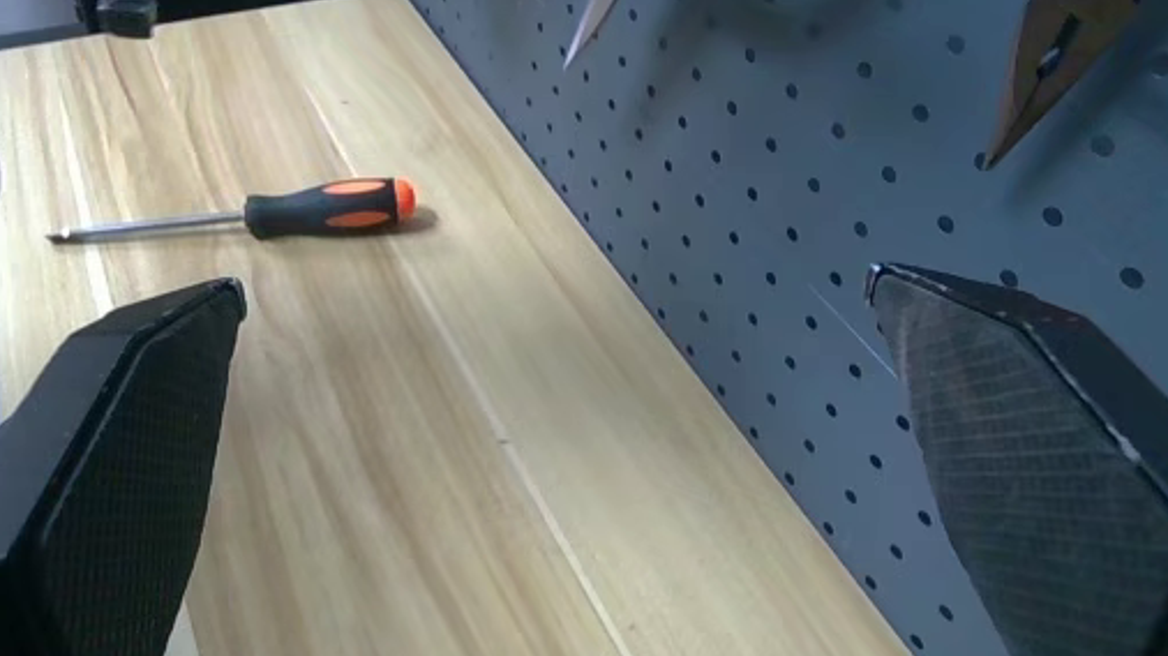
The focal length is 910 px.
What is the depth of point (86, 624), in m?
0.066
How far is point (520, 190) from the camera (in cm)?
50.7
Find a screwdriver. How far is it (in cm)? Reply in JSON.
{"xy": [335, 209], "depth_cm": 45.4}
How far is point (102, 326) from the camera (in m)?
0.085
